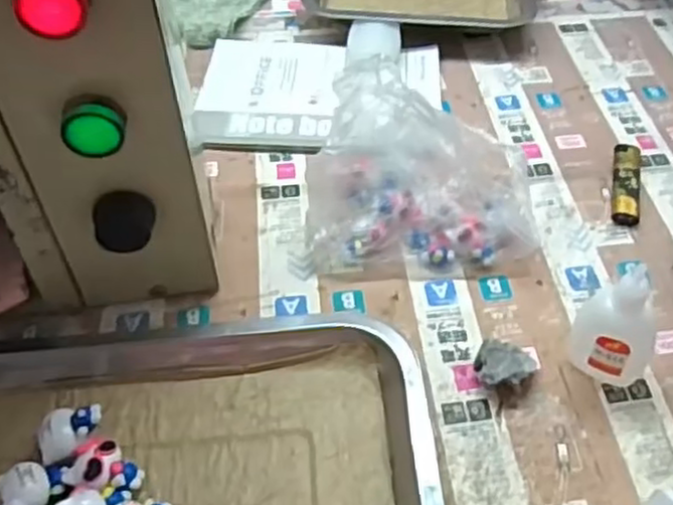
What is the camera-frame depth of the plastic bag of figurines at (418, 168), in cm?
48.1
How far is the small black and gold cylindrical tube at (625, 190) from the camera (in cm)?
54.9
